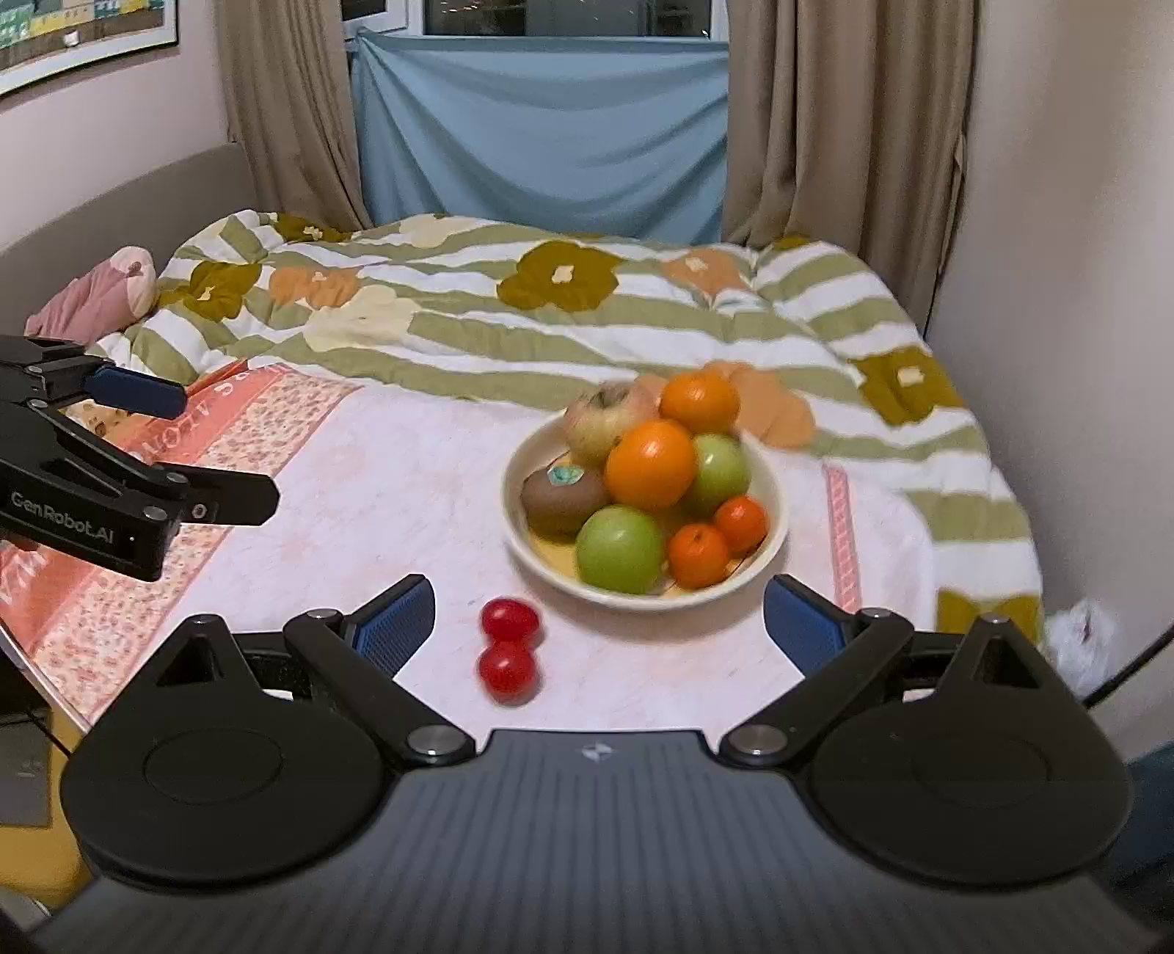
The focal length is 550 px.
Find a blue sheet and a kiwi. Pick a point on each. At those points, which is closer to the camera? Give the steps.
Blue sheet: at (552, 133), depth ≈ 138.1 cm
Kiwi: at (560, 494), depth ≈ 34.6 cm
Depths: 34.6 < 138.1
Answer: kiwi
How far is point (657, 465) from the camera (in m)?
0.320
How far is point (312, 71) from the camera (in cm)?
114.1
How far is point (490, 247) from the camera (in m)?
1.171
